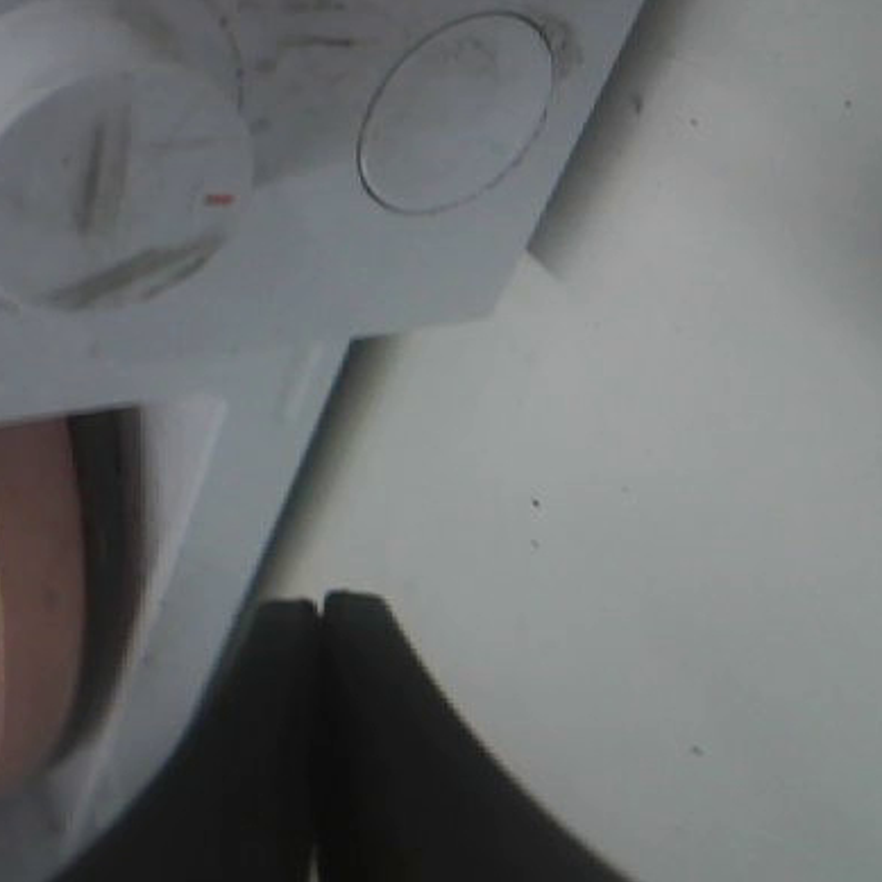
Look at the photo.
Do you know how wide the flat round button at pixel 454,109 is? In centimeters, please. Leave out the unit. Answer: 4
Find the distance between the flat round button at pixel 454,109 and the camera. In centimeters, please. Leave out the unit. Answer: 18
